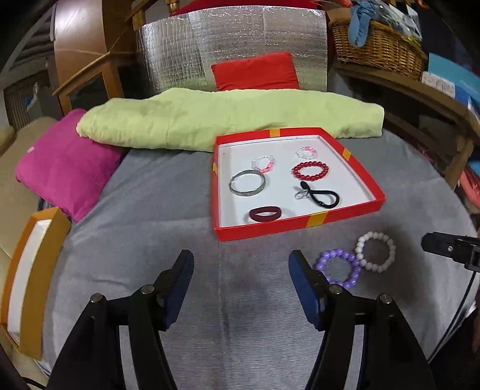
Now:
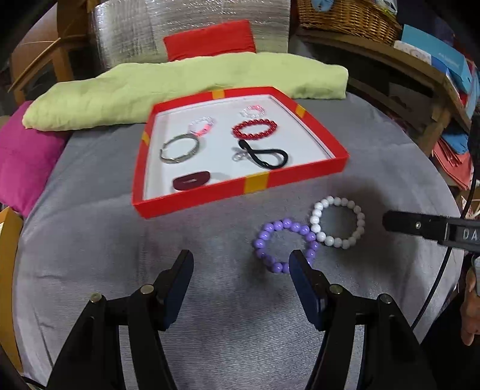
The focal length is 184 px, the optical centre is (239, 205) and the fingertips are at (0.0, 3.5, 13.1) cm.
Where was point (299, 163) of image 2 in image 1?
[349, 204]
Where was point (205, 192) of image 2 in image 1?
[278, 225]
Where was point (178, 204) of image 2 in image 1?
[253, 232]
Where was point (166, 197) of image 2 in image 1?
[245, 226]
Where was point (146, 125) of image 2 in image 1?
[212, 156]
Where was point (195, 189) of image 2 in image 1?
[271, 221]
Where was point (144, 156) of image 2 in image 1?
[216, 186]
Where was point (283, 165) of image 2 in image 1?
[335, 205]
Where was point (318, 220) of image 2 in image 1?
[361, 250]
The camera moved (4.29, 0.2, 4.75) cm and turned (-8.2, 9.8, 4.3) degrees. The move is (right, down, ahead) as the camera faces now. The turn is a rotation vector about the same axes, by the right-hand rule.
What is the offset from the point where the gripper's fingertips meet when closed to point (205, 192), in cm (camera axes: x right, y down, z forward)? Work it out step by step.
In image 1: (278, 225)
Lens distortion: small
Corrected for the turn = (278, 225) rotated by (8.2, -9.8, -4.3) degrees = (246, 197)
Disparity in x = 246 − 205 = 41 px
Pixels from centre = 246 − 239 = 7 px
Depth = (focal length × move right − pixels from centre × move ahead) ÷ disparity = (184 × 4.29 − 7 × 4.75) ÷ 41 = (789.36 − 33.25) ÷ 41 = 756.11 ÷ 41 = 18.4 cm
Right of the camera = (x − centre x) × depth ÷ focal length = (205 − 239) × 18.4 ÷ 184 = -3.4 cm
Down from the camera = (y − centre y) × depth ÷ focal length = (192 − 205) × 18.4 ÷ 184 = -1.3 cm
Offset = (right, down, depth) − fingertips = (-3.4, -1.3, 18.4) − (0.0, 3.5, 13.1) = (-3.4, -4.8, 5.3) cm
Would closing now pinch that exact spot? no
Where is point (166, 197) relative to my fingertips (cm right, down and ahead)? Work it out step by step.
In image 1: (245, 226)
Lens distortion: too large to triangulate
Depth by eye ≈ 17.3 cm
Right of the camera ≈ -7.3 cm
Down from the camera ≈ -0.9 cm
Offset = (right, down, depth) − fingertips = (-7.3, -0.9, 17.3) − (0.0, 3.5, 13.1) = (-7.3, -4.4, 4.2) cm
Would closing now pinch that exact spot? no
